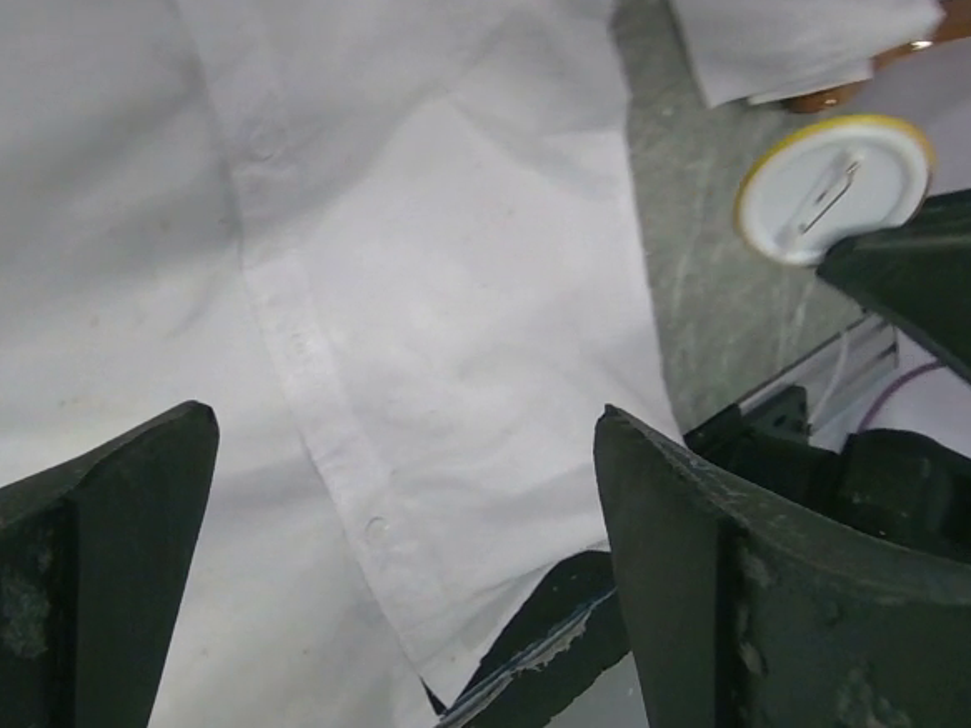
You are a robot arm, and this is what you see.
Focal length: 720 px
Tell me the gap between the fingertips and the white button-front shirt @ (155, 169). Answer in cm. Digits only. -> 15.6
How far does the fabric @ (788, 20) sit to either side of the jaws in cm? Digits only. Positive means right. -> 22.1
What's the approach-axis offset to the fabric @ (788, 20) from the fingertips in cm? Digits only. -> 34.3
